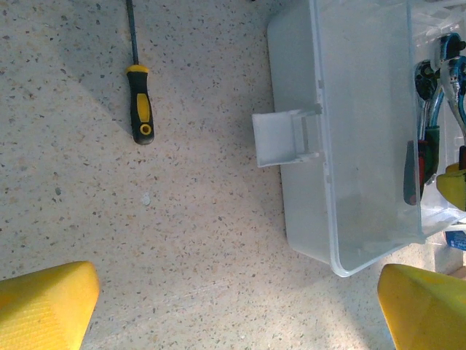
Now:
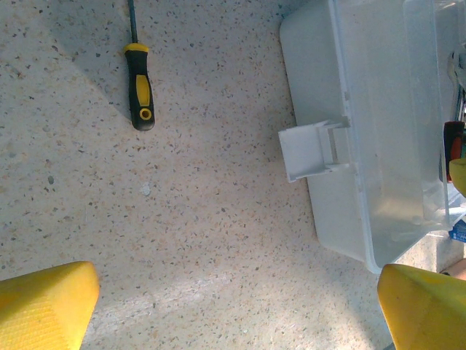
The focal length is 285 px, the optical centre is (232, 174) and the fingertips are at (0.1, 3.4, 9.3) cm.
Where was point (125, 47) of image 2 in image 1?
[127, 69]
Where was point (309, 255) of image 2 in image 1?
[305, 263]
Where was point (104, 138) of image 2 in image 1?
[107, 152]
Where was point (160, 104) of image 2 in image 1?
[159, 120]
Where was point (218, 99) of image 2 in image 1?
[214, 114]
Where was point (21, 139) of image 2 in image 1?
[32, 154]
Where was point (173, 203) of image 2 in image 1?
[172, 212]
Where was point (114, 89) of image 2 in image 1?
[117, 106]
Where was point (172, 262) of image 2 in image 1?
[171, 269]
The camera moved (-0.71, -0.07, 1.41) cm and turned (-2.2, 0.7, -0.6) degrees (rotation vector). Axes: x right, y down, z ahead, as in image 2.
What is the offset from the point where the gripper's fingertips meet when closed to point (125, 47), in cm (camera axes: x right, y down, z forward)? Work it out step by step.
In image 1: (127, 69)
Lens distortion: small
Without the rotation = (127, 69) rotated by (2.2, -0.7, 0.6) degrees = (123, 55)
Parallax in y = 55 - 47 = 8 px, too small to triangulate
Estimated depth: about 19.9 cm
Right of the camera: about -7.6 cm
Down from the camera: about -9.0 cm
Offset = (right, down, depth) - fingertips = (-7.6, -9.0, 19.9) - (0.1, 3.4, 9.3) = (-7.7, -12.4, 10.6) cm
Would closing now pinch that exact spot? no
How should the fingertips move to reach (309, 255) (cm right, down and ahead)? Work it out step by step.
In image 1: (305, 263)
Lens distortion: small
Without the rotation = (305, 263) rotated by (2.2, -0.7, 0.6) degrees = (300, 252)
Parallax in x = 300 - 309 = -9 px, too small to triangulate
Estimated depth: about 32.1 cm
Right of the camera = (x - centre x) * depth / focal length = (309 - 232) * 32.1 / 285 = 8.7 cm
Down from the camera = (y - centre y) * depth / focal length = (255 - 174) * 32.1 / 285 = 9.1 cm
Offset = (right, down, depth) - fingertips = (8.7, 9.1, 32.1) - (0.1, 3.4, 9.3) = (8.6, 5.7, 22.8) cm
Would closing now pinch that exact spot? no
